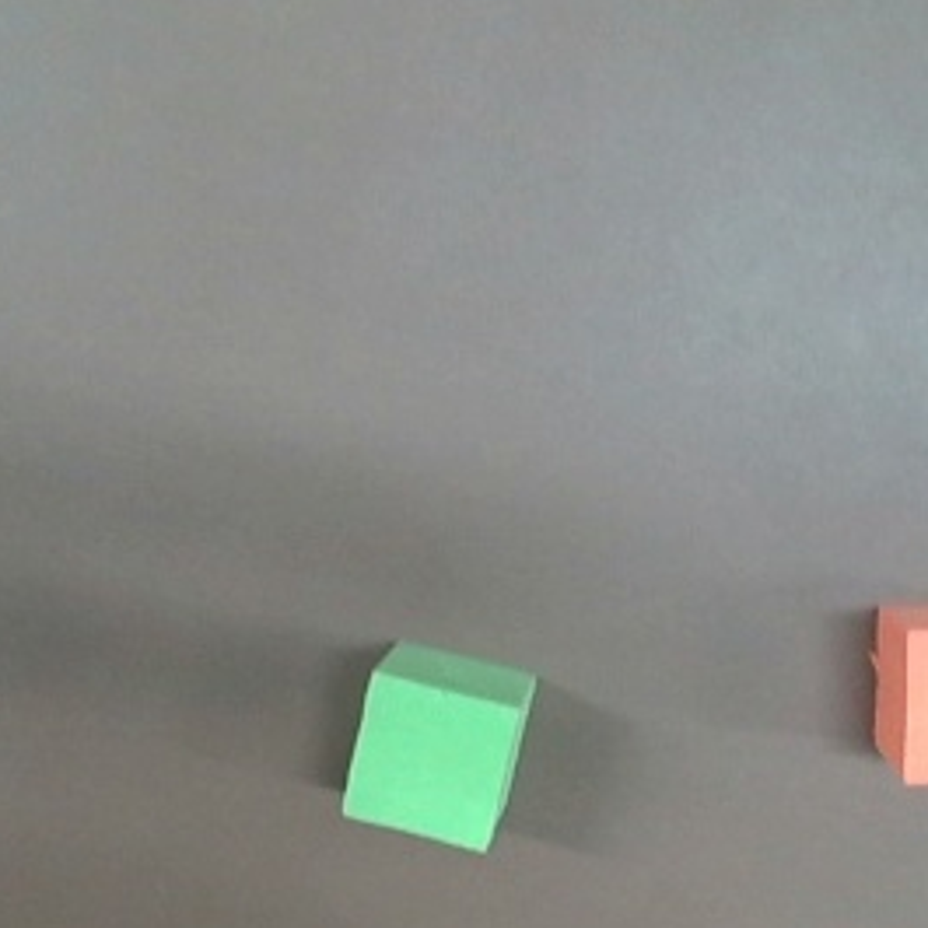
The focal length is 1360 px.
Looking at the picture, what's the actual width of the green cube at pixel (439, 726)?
2.4in

